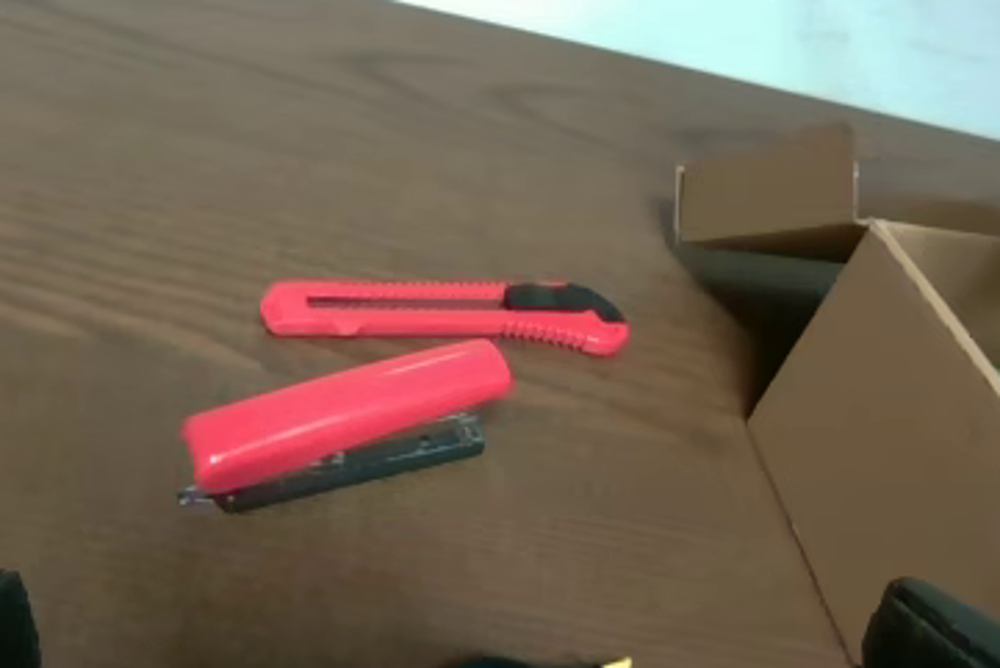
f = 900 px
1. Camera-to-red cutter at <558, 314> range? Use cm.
roughly 36.2 cm
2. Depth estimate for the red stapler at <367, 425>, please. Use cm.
roughly 27.2 cm
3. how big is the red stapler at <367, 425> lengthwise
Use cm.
roughly 9.9 cm
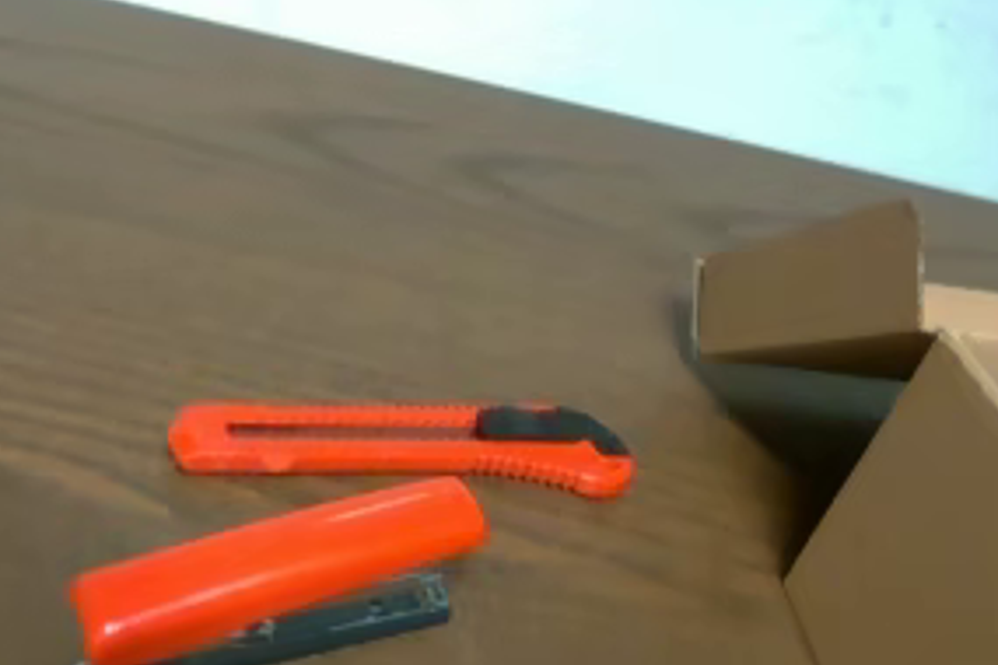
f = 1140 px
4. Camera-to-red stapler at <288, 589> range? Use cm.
roughly 27.1 cm
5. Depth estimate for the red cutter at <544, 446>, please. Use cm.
roughly 36.2 cm
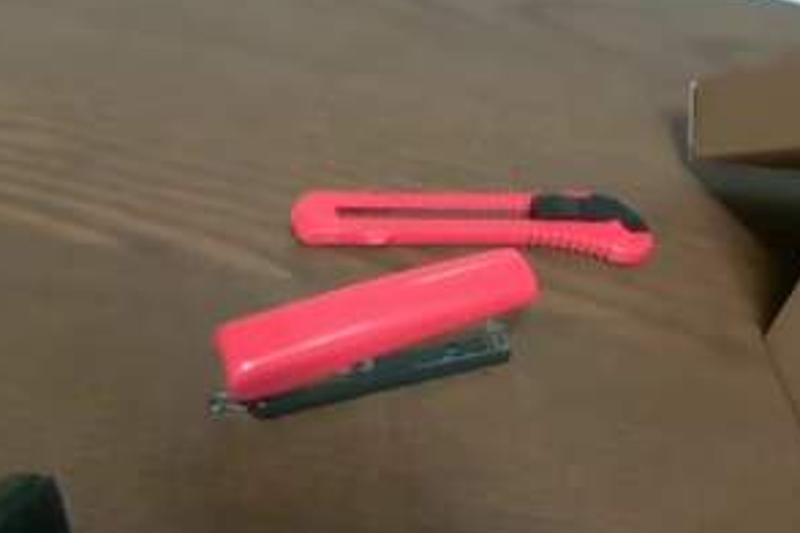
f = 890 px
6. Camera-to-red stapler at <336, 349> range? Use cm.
roughly 26.4 cm
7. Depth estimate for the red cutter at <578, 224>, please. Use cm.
roughly 36.1 cm
